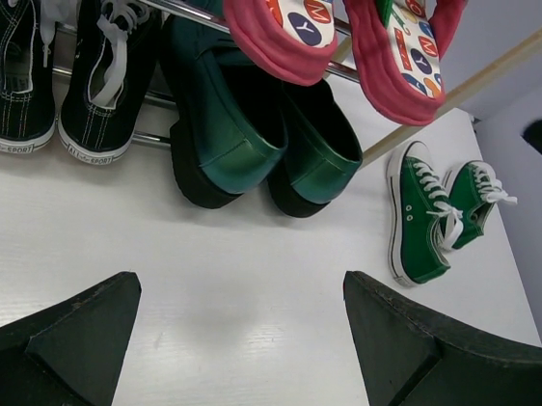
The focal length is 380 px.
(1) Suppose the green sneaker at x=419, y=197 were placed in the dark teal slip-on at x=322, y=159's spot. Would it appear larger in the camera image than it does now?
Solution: yes
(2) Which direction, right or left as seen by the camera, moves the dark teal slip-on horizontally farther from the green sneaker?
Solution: left
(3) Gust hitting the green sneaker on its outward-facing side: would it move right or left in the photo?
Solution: left
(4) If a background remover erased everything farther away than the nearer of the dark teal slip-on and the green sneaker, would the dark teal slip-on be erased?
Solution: no
